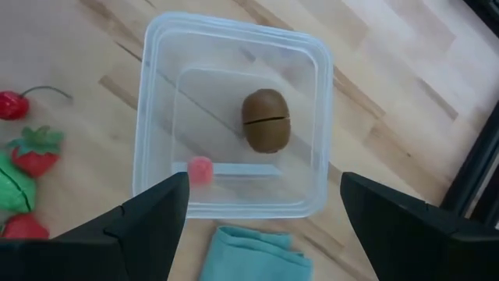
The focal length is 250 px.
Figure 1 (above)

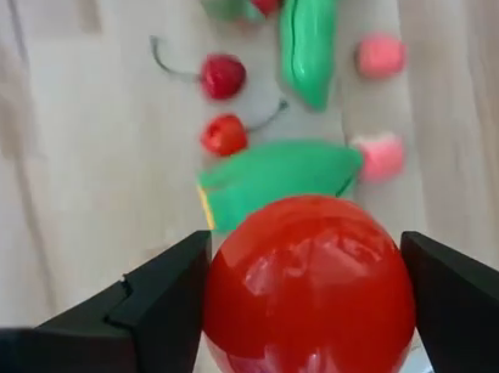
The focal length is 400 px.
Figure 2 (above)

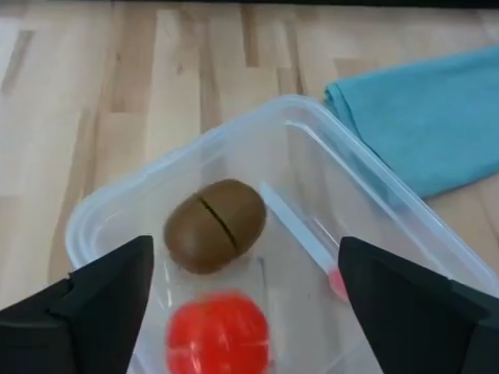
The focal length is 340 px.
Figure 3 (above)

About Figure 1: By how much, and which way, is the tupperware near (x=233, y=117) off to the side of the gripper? 2.8 centimeters to the left.
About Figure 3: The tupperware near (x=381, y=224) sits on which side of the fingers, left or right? Right.
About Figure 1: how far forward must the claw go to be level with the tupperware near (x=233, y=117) Roughly 18.3 centimeters.
